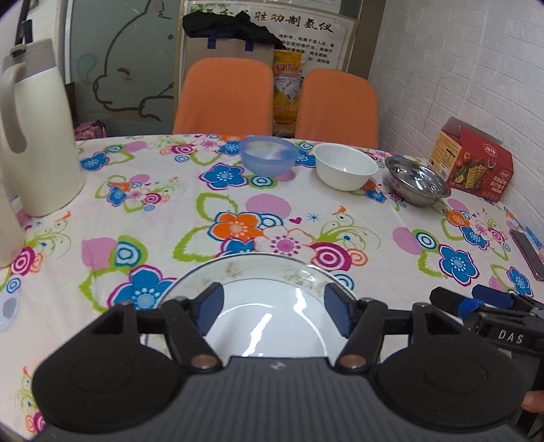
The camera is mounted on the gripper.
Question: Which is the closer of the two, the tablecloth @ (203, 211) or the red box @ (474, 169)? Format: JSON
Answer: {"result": "tablecloth"}

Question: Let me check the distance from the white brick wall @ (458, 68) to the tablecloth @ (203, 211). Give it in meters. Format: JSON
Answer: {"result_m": 0.984}

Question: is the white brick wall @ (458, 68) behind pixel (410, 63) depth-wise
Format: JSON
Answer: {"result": false}

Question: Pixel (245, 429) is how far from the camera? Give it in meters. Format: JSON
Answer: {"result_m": 0.038}

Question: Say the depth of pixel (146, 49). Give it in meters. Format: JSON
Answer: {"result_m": 1.015}

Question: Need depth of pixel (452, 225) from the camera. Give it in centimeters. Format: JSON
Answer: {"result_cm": 40.0}

